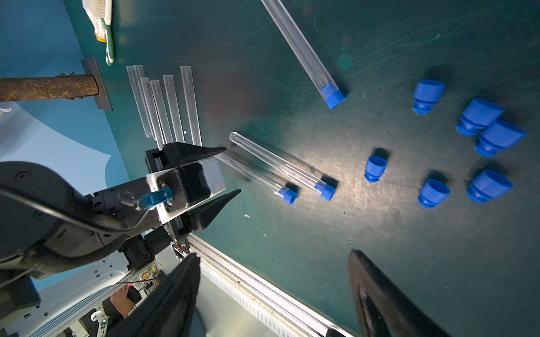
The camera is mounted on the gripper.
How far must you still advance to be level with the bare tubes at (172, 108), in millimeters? Approximately 297 millimeters.
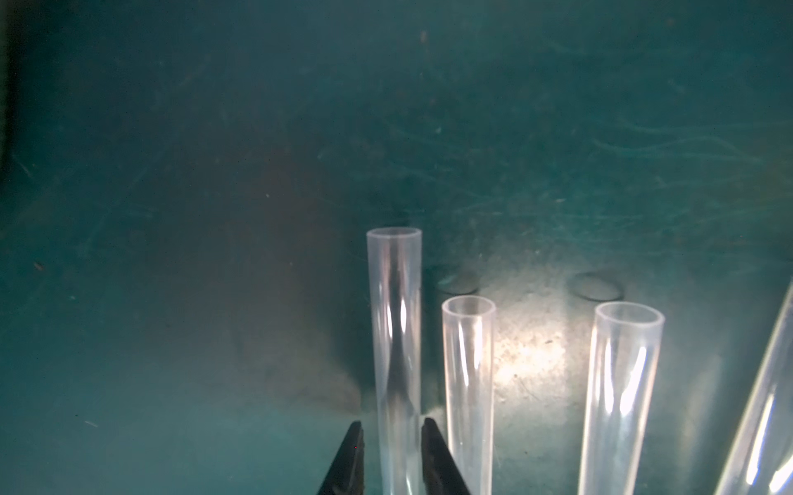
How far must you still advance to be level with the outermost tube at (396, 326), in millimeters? Approximately 8 millimeters.
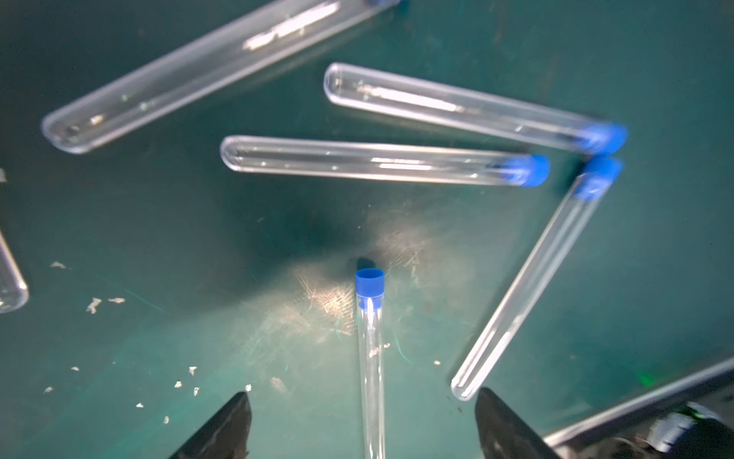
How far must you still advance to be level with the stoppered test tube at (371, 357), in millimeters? Approximately 52 millimeters.
